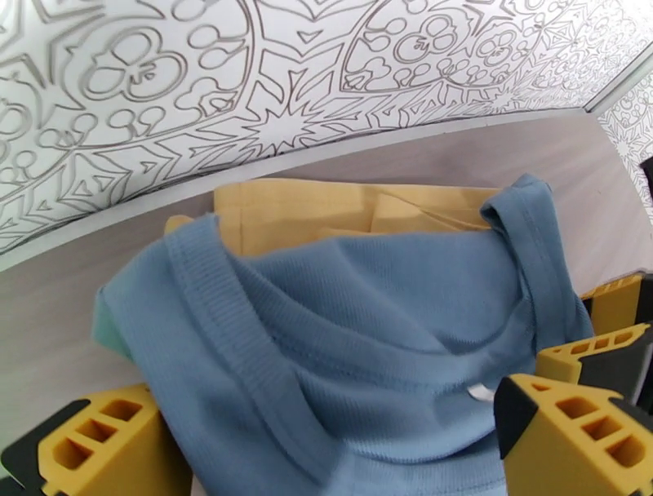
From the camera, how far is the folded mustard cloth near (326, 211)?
About 7.1 in from the camera.
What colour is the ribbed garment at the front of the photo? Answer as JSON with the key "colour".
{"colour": "blue"}
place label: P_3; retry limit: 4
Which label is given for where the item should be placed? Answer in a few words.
P_3
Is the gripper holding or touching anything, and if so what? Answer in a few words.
Apparently touching the clothing
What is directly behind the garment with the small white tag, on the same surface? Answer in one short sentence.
A folded yellowish cloth is behind the garment.
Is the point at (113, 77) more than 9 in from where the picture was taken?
no
